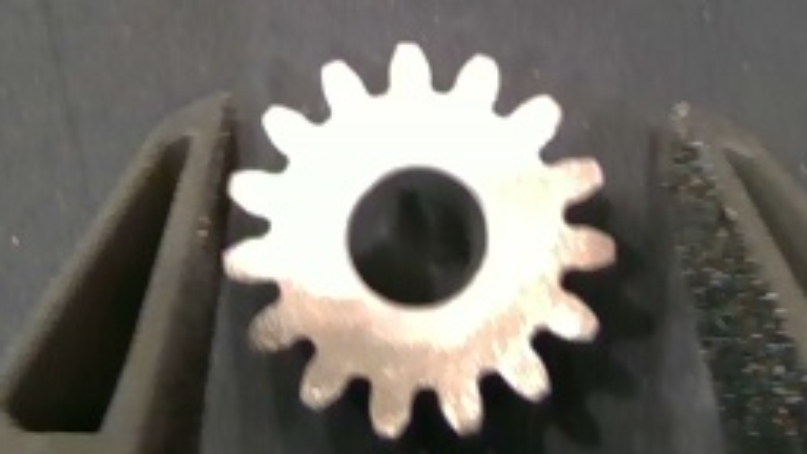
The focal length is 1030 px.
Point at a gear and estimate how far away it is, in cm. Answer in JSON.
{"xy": [414, 146], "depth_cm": 11.1}
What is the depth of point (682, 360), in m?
0.133
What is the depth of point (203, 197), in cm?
10.7
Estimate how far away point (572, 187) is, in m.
0.110
